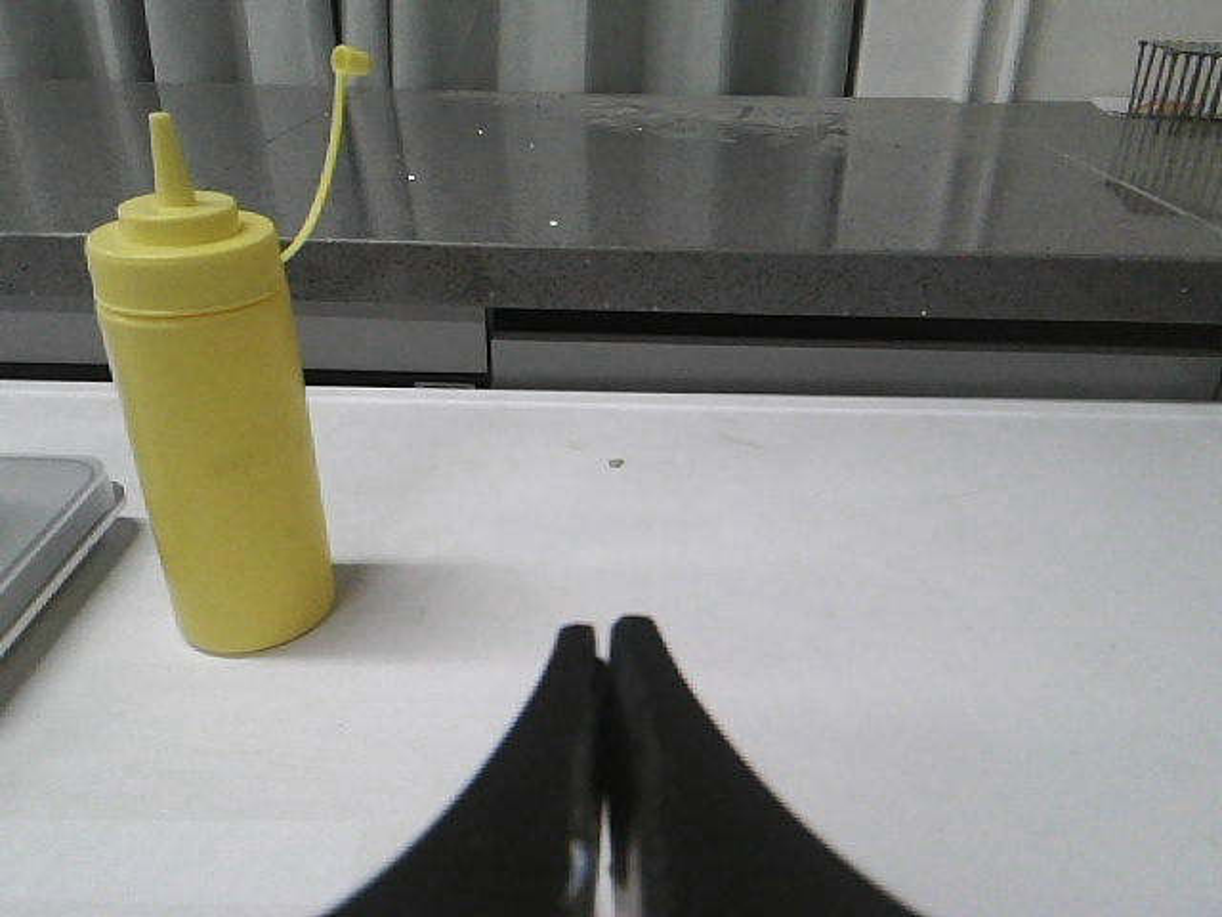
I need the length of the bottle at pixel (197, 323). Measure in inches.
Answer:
7.9 in
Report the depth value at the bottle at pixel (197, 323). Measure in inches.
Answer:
12.3 in
